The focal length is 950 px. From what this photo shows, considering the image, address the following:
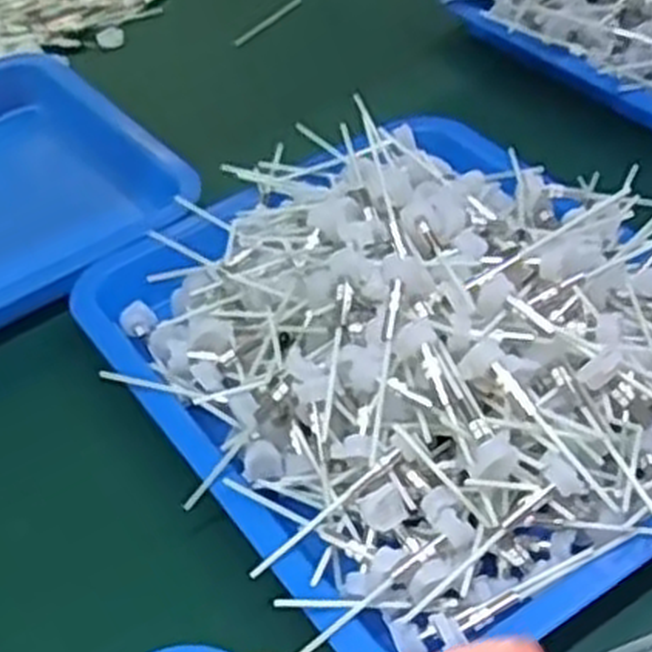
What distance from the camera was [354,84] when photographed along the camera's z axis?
29.71 inches

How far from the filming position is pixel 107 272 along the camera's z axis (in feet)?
1.764

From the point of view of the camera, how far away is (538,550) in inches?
14.95

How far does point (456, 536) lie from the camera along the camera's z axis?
14.48 inches

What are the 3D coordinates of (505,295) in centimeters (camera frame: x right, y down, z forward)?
(7.7, -1.2, 40.5)

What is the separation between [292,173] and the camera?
23.27 inches

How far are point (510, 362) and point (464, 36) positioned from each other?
0.442 metres

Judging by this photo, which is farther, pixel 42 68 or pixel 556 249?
pixel 42 68

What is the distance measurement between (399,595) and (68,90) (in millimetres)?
485

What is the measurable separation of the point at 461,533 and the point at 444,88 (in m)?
0.439

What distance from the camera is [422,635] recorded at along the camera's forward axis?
1.193 ft

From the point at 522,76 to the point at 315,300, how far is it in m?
0.350

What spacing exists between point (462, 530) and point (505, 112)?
40.5cm

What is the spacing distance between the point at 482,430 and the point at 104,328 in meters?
0.234

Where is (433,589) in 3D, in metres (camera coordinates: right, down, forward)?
(0.043, 0.105, 0.365)

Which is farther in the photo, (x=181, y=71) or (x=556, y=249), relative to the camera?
(x=181, y=71)

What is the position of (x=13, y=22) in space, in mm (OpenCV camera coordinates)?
(-250, -239, 846)

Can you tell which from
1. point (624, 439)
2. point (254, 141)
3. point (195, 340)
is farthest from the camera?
point (254, 141)

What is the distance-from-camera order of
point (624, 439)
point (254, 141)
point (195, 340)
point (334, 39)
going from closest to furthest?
point (624, 439) → point (195, 340) → point (254, 141) → point (334, 39)

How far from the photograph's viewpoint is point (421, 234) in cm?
44.8

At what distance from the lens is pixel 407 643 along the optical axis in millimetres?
363

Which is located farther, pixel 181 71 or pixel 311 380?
pixel 181 71

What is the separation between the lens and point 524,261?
41.7 cm
